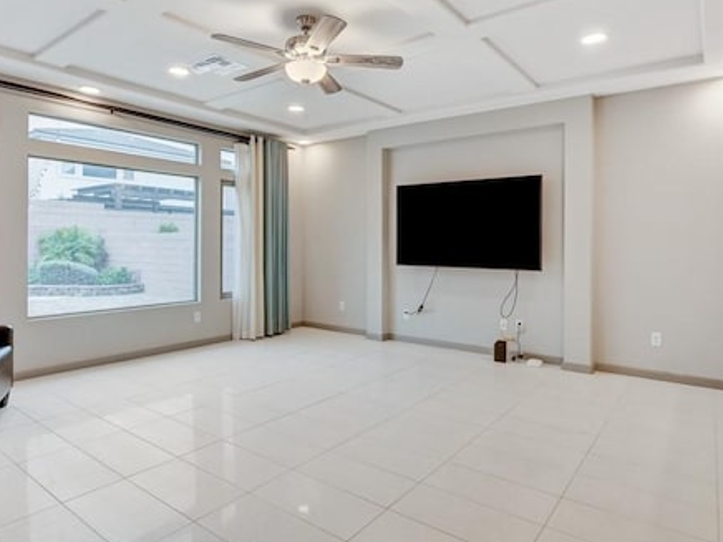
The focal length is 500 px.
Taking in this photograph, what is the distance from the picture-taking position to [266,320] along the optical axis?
6634 mm

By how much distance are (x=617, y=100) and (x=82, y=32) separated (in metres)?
4.60

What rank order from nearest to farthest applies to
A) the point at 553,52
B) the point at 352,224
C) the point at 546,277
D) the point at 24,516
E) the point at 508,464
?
the point at 24,516 → the point at 508,464 → the point at 553,52 → the point at 546,277 → the point at 352,224

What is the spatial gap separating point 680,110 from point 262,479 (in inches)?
180

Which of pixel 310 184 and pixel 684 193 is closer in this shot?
pixel 684 193

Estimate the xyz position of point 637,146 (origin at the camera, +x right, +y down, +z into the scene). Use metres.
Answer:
(2.57, -1.16, 4.70)

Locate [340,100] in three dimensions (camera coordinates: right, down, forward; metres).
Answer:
(-0.22, -1.75, 5.06)

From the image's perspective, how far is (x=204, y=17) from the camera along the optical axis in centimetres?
319

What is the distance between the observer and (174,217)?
5.80 metres

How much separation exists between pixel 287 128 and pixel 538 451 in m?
4.78

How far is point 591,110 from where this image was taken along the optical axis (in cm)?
479

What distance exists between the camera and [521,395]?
4.20m

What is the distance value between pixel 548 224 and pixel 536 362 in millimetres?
1422

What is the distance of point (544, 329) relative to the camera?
532 centimetres

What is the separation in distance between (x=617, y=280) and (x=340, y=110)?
332 centimetres

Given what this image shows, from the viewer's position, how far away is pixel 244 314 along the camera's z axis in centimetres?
641

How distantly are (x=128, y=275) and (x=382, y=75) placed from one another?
343cm

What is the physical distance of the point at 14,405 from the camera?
380 centimetres

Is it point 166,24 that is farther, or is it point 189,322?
point 189,322

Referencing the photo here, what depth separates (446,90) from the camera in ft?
15.5

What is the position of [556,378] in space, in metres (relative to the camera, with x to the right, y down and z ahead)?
(1.80, 0.99, 4.72)

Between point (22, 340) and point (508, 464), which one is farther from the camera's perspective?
point (22, 340)

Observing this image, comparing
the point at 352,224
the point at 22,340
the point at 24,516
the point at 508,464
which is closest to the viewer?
the point at 24,516
